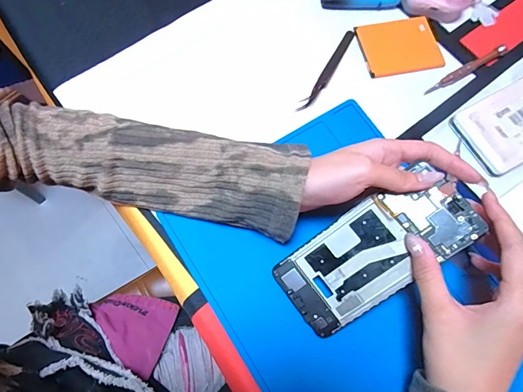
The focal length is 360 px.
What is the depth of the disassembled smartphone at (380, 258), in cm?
29.0
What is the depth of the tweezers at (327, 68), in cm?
37.3
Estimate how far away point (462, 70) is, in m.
0.37
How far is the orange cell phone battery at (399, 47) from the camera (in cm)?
38.5
